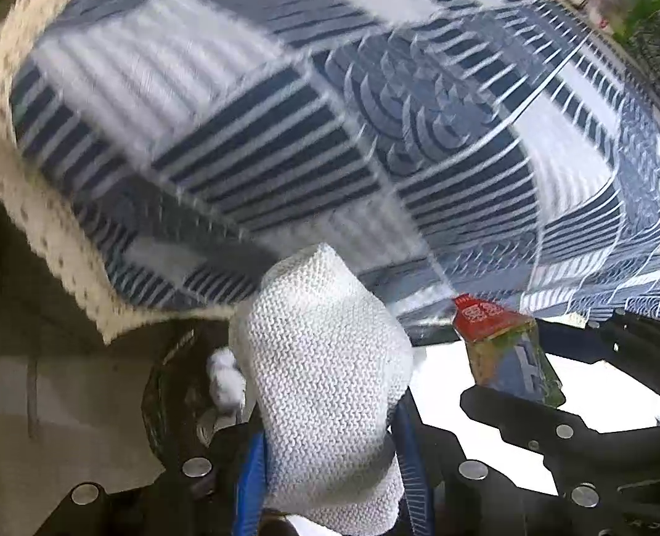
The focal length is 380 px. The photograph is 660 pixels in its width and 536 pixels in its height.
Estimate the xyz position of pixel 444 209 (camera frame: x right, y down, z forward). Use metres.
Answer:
(0.058, -0.030, 0.186)

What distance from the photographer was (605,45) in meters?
0.417

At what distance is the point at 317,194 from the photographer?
16.5 centimetres

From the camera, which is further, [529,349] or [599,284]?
[599,284]

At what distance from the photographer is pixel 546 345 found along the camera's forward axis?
6.95 inches

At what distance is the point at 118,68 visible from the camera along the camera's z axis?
0.352ft

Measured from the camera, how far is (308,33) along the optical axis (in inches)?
5.51

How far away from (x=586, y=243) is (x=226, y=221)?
24.5cm

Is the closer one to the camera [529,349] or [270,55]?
[270,55]

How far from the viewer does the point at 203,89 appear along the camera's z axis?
119 millimetres

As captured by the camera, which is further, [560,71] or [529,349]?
[560,71]

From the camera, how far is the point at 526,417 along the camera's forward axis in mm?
126

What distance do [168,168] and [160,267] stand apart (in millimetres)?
181

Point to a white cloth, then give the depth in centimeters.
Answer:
(325,385), 9.7 centimeters

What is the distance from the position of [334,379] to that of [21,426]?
3.297 feet

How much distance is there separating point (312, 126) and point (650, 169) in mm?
337

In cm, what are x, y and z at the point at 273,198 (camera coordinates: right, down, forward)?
(-2.4, -3.1, 16.4)

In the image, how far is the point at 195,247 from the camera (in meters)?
0.225
